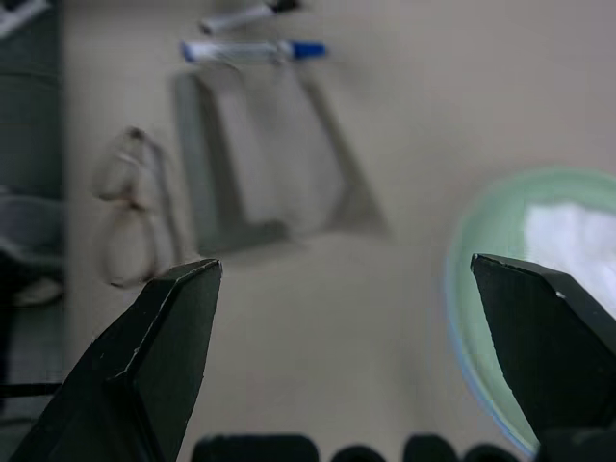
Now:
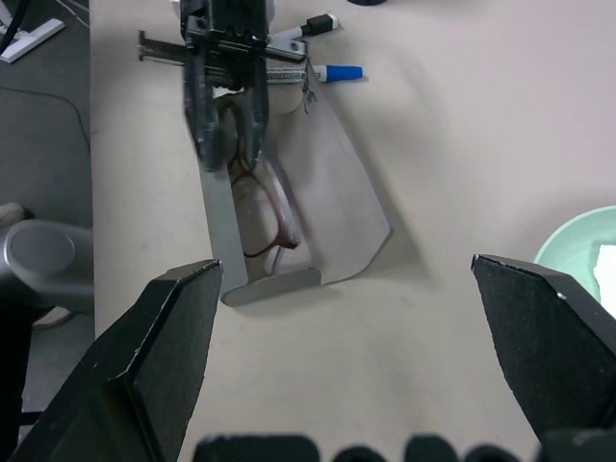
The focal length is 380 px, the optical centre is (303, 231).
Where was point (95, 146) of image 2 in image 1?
[72, 117]
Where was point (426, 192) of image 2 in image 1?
[385, 155]
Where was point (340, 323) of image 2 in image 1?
[302, 273]
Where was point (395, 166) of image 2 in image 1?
[356, 130]
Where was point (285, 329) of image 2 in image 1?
[252, 279]
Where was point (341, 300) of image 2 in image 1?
[304, 252]
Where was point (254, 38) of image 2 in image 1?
moved
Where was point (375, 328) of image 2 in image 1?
[335, 276]
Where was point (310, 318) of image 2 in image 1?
[275, 268]
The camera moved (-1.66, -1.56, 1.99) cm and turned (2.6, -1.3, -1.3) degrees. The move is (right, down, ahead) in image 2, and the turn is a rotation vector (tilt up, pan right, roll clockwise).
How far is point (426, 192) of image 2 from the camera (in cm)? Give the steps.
Same point in image 1: (385, 155)
Lens distortion: small
Corrected for the turn = (385, 155) rotated by (-2.6, 1.3, 1.3) degrees = (395, 174)
Shift in x = 395 − 426 = -31 px
Pixels from centre = 395 − 303 = 92 px
Depth = (focal length × move right − pixels from centre × move ahead) / shift = (380 × (-1.66) − 92 × 1.99) / (-31) = (-630.8 − 183.08) / (-31) = -813.88 / (-31) = 26.3 cm
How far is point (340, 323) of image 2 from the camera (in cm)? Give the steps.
Same point in image 1: (302, 273)
Lens distortion: small
Corrected for the turn = (302, 273) rotated by (-2.6, 1.3, 1.3) degrees = (309, 291)
Shift in y = 291 − 323 = -32 px
Pixels from centre = 291 − 231 = 60 px
Depth = (focal length × move down − pixels from centre × move ahead) / shift = (380 × (-1.56) − 60 × 1.99) / (-32) = (-592.8 − 119.4) / (-32) = -712.2 / (-32) = 22.3 cm
